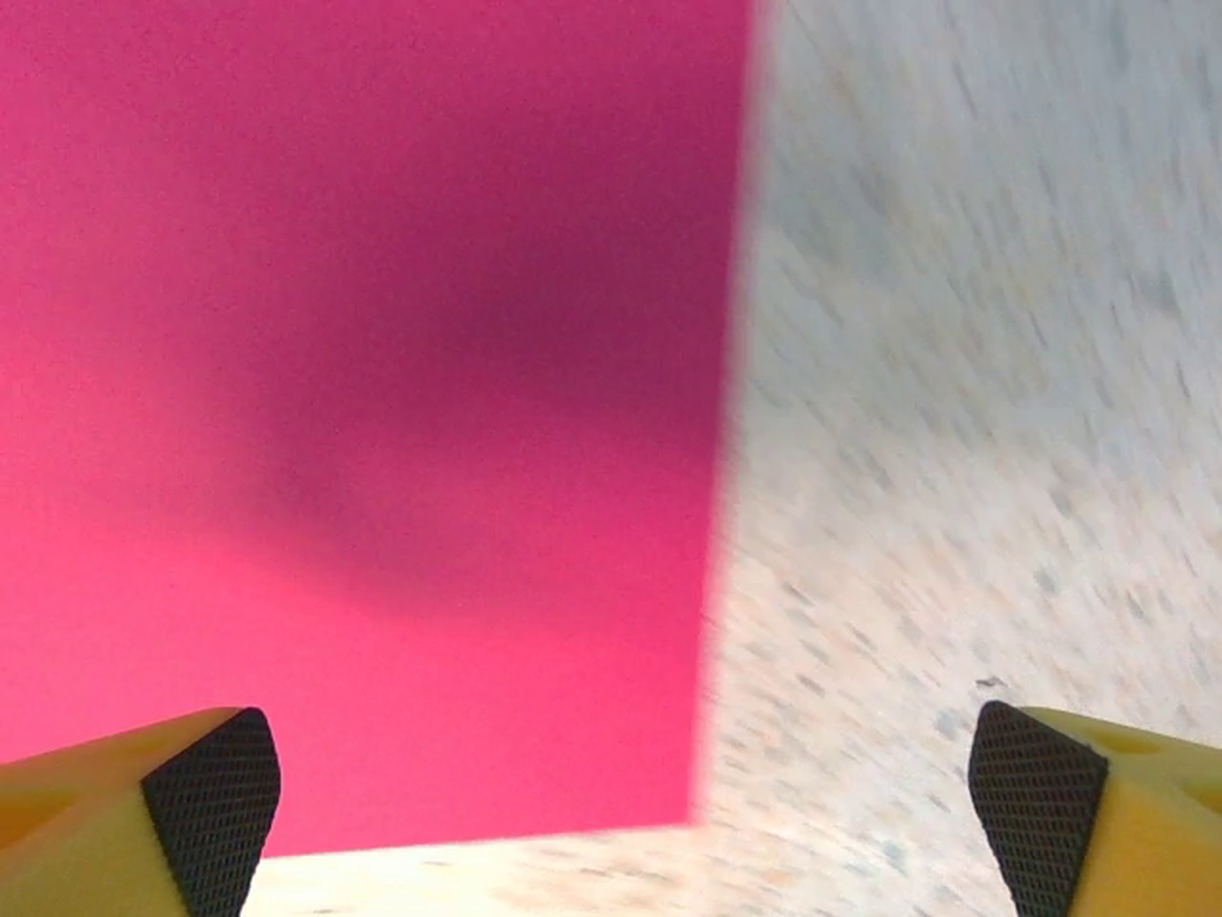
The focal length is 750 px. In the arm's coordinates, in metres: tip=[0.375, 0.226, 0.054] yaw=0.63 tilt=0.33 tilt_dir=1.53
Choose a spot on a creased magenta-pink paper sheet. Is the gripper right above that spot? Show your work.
Creased magenta-pink paper sheet: pixel (367, 276)
Spot straight below the gripper: (570, 604)
Error right in the image ~ -0.031 m
Error up in the image ~ 0.059 m
Image right, in the arm's axes = (cos(yaw), sin(yaw)) = (cos(0.63), sin(0.63)) = (0.808, 0.589)
Image up, in the arm's axes = (-sin(yaw), cos(yaw)) = (-0.589, 0.808)
Move = error right * image right + error up * image up = -0.031 * (0.808, 0.589) + 0.059 * (-0.589, 0.808) = (-0.060, 0.029) m
New position = tip + move = (0.375, 0.226) + (-0.060, 0.029) = (0.315, 0.255) m
Distance to move = sqrt((-0.060)**2 + 0.029**2) = 0.067 m
Lined up (within 0.02 m)? 0.067 >= 0.02, so no
